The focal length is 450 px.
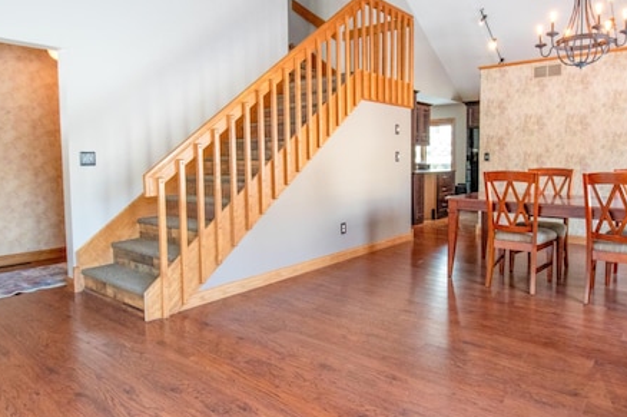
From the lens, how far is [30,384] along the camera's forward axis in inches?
94.3

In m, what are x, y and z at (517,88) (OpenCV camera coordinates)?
(2.80, -1.65, 5.91)

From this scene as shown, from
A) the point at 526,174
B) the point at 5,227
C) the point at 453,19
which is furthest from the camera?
the point at 453,19

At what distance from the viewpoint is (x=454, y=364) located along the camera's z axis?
2.41m

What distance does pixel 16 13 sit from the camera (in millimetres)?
3471

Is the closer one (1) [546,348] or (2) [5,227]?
(1) [546,348]

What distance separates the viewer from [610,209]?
126 inches

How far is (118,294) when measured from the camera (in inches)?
142

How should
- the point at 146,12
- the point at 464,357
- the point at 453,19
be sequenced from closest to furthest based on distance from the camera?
the point at 464,357 → the point at 146,12 → the point at 453,19

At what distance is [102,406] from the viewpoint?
2.16 meters

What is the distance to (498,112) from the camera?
6115mm

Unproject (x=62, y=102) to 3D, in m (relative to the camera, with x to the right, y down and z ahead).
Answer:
(-2.03, -0.87, 3.81)

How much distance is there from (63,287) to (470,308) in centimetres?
343

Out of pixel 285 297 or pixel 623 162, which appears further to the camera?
pixel 623 162

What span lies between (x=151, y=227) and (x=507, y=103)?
482 centimetres

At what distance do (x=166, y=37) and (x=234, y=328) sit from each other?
2912mm

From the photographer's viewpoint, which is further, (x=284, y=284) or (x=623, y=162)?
(x=623, y=162)

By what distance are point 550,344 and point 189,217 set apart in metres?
2.92

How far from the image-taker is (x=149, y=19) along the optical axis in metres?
4.25

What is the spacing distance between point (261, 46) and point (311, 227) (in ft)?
7.52

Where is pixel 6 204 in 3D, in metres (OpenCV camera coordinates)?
(-3.24, -0.06, 5.07)

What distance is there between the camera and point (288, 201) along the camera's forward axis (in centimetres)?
421

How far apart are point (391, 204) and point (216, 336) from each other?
3.24m
